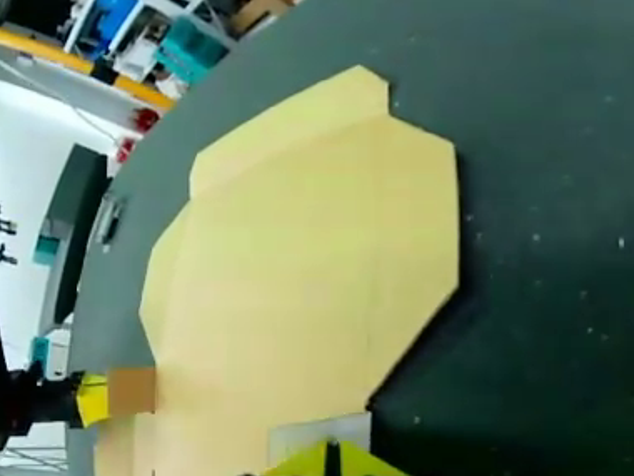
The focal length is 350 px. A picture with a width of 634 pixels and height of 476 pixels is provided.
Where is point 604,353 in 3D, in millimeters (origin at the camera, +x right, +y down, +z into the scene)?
(86, 29, 73)

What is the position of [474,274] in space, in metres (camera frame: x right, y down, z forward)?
(0.055, 0.011, 0.113)

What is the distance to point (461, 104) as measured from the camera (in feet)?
0.471

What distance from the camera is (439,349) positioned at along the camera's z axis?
11.1 cm

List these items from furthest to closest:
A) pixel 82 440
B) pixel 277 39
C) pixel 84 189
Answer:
1. pixel 84 189
2. pixel 82 440
3. pixel 277 39

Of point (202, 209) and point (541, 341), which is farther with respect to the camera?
point (202, 209)

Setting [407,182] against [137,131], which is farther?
[137,131]

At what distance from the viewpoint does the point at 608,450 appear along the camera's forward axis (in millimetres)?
60

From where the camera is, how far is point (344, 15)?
0.251 metres

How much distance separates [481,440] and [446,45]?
188 mm

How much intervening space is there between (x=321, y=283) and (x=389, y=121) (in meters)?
0.087

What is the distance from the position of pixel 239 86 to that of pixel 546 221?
0.317 metres

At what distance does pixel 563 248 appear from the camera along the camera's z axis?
9.5 cm

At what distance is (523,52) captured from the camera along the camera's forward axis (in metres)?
0.130

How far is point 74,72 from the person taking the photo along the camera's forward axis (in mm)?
2532

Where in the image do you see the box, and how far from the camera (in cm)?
(287,283), 17.1 cm

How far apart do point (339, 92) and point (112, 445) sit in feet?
1.085

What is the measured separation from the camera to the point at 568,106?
4.25 inches
